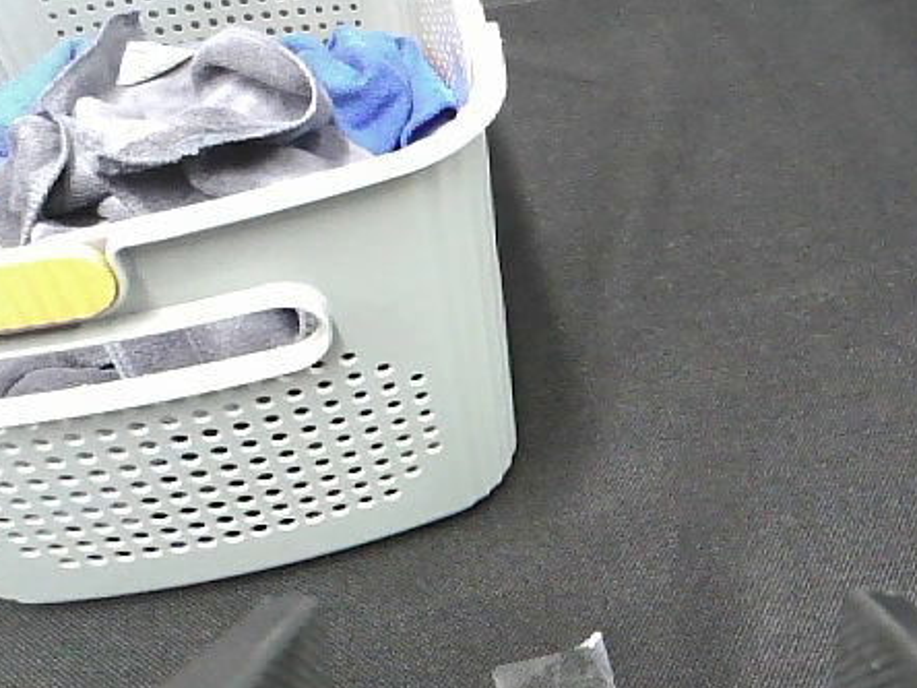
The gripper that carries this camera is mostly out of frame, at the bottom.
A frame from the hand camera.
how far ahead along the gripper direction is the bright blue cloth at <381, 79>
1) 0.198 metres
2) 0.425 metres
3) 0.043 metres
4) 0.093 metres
2) 0.425 metres

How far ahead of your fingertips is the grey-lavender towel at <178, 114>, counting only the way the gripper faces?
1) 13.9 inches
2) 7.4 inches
1) 13.9 inches

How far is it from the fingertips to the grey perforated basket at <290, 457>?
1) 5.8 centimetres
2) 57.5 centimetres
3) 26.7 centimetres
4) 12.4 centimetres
3) 26.7 centimetres

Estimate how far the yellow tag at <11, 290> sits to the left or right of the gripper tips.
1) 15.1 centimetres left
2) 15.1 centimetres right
1) 15.1 centimetres left

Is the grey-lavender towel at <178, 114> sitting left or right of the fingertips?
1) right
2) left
2) left

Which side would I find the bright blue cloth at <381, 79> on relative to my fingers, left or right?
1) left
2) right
1) left

